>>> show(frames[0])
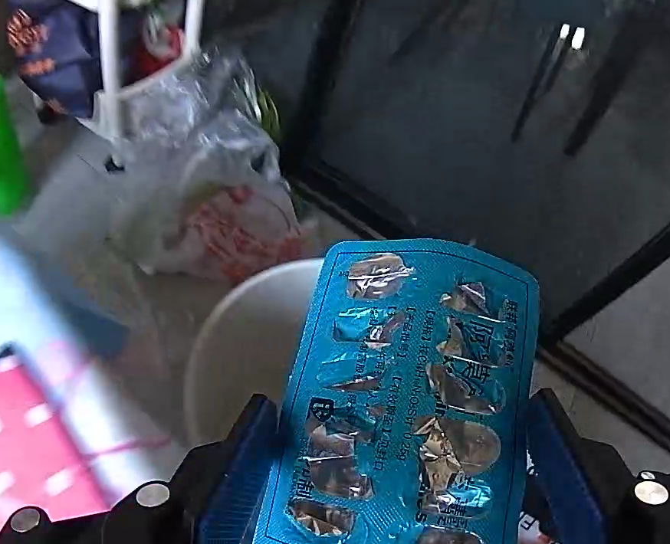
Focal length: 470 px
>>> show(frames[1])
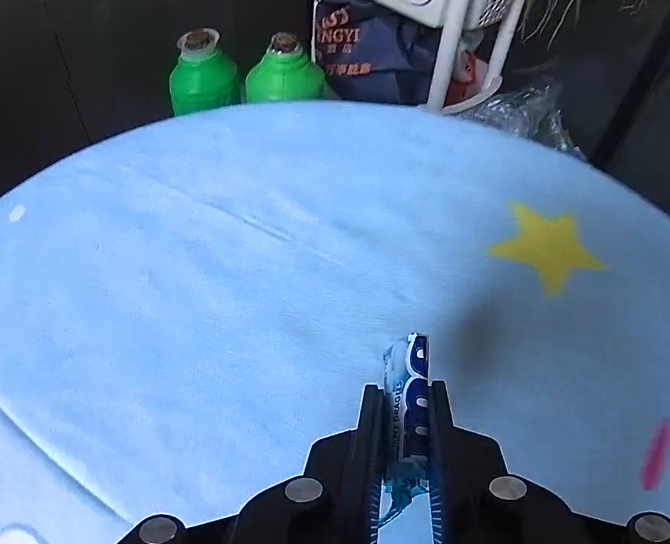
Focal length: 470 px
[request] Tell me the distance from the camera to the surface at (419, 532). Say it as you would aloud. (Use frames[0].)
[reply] four inches
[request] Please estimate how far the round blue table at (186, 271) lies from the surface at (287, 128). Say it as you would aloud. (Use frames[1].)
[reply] four inches
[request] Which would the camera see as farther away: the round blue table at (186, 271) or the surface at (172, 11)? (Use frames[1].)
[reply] the surface at (172, 11)
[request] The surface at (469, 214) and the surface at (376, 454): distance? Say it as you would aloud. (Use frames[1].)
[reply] five inches
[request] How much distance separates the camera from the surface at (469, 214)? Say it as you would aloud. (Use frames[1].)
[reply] eight inches
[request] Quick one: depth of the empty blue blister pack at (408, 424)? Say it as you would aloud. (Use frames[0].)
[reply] five inches
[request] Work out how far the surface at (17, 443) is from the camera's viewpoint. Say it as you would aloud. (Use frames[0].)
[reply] five inches
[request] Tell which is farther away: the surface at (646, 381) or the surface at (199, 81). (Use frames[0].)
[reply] the surface at (646, 381)
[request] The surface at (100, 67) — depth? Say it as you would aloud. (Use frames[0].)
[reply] twenty-seven inches
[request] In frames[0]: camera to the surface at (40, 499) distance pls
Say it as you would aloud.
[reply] five inches
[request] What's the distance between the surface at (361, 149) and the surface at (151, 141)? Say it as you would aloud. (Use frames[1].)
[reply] four inches
